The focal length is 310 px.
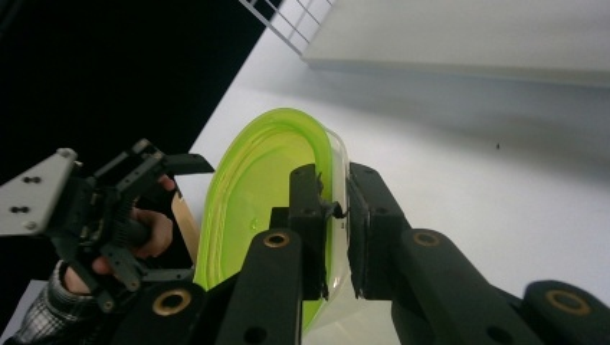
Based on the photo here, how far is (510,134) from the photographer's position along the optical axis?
171 millimetres

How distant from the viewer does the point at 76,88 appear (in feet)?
3.036

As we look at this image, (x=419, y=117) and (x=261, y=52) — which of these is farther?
(x=261, y=52)

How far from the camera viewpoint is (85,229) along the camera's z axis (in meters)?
0.250

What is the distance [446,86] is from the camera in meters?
0.213

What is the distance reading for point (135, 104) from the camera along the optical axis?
1019 millimetres

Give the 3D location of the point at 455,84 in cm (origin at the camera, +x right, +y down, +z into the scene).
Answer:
(10.1, -5.9, 20.9)

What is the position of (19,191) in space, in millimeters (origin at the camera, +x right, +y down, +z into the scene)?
(-198, 14, 216)

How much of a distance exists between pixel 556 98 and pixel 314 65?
234 mm

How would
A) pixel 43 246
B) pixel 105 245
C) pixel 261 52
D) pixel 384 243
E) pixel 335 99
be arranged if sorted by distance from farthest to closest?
pixel 43 246 → pixel 261 52 → pixel 335 99 → pixel 105 245 → pixel 384 243

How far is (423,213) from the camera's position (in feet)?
0.617

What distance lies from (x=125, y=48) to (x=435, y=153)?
1045 mm

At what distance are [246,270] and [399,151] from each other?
0.589 ft

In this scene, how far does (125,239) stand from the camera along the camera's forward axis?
10.41 inches

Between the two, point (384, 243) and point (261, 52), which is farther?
point (261, 52)

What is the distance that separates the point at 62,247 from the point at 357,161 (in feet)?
0.778

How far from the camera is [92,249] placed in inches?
9.76

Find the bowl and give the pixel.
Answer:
(251, 187)
